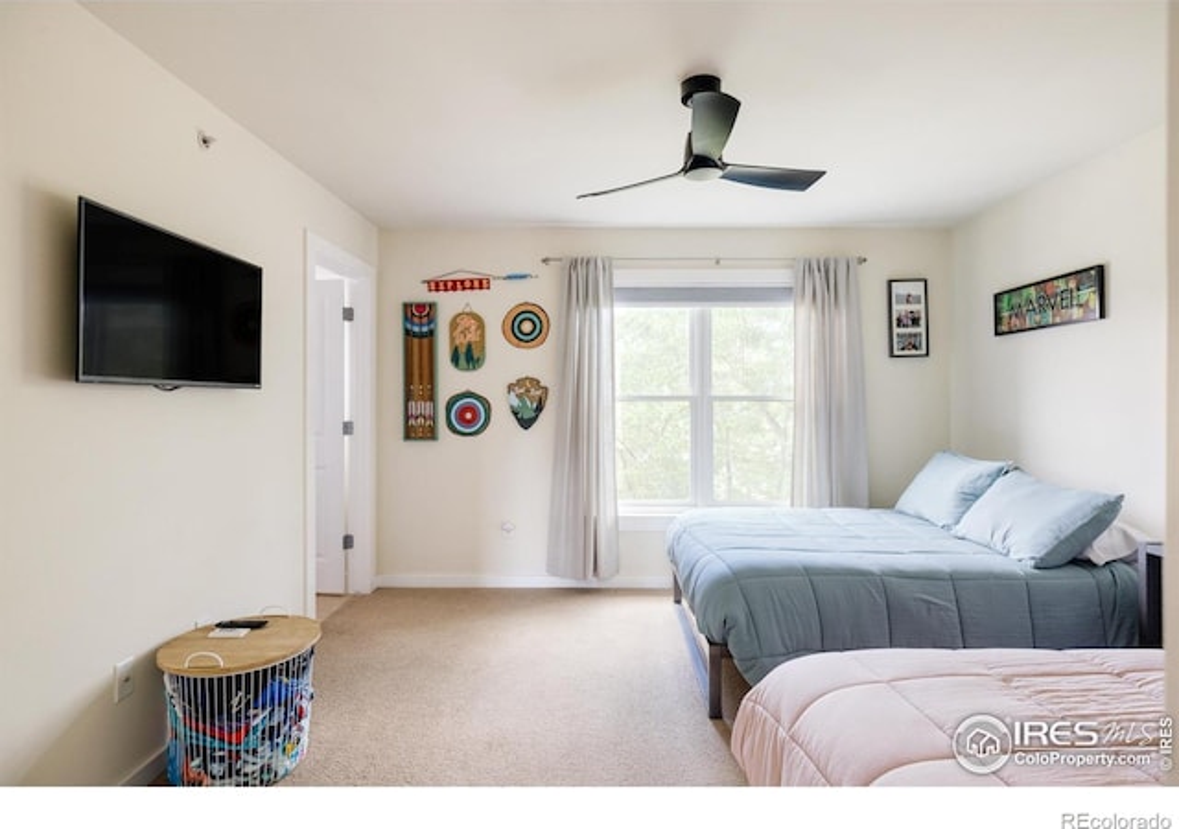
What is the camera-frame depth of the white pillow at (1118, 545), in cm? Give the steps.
Opposite edges: (1079, 558), (1148, 539)
True span parallel to the image plane ≈ 29.7 cm
Apparent span = √((1148 − 1079)² + (558 − 539)²) = 72 px
Focal length ≈ 590 px
Distance from the camera = focal length × true span ÷ apparent span = 590 × 29.7 ÷ 72 = 243.4 cm
